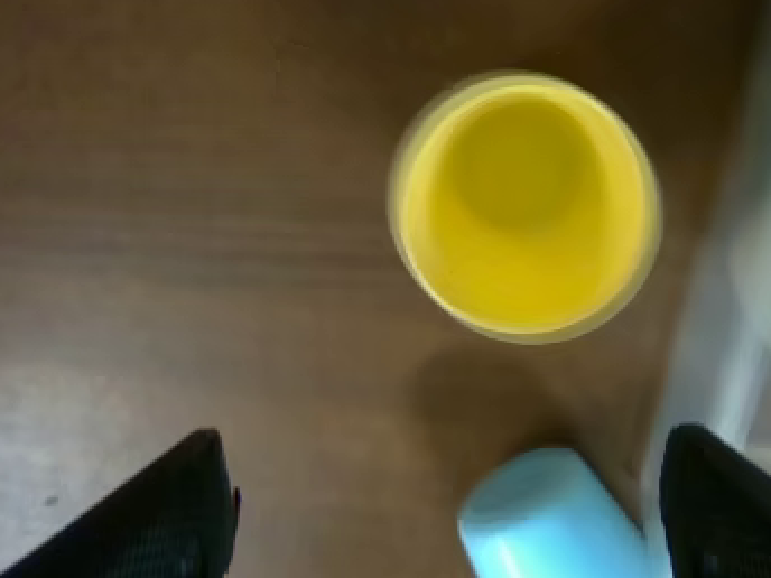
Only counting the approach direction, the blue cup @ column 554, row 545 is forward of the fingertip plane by 12.1cm.
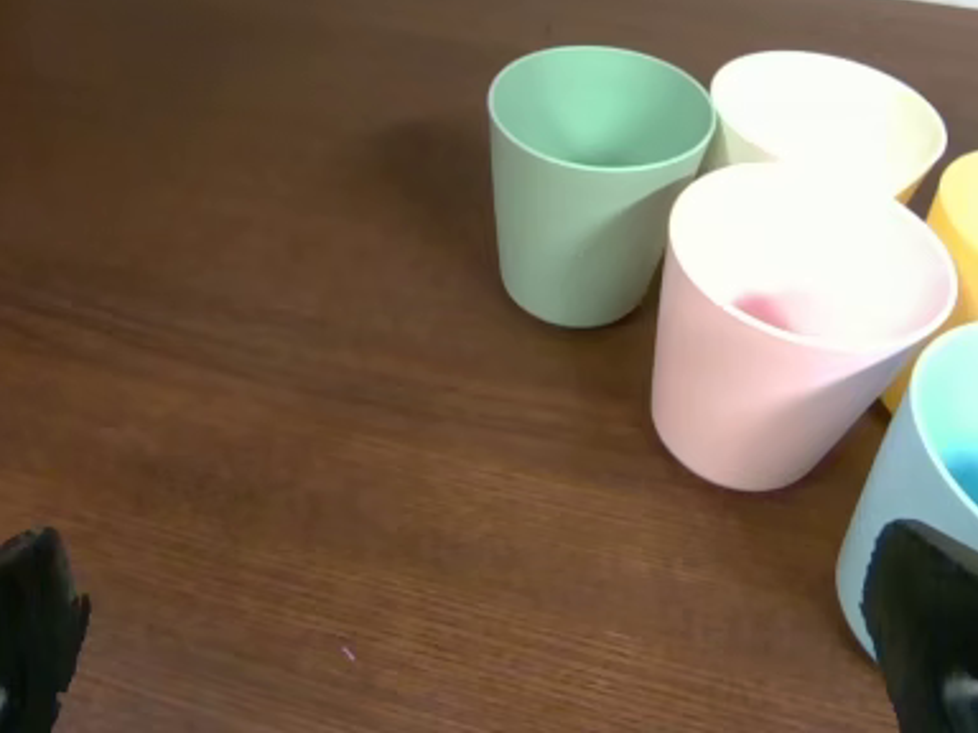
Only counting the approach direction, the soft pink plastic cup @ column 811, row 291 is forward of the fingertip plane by 17.1cm.
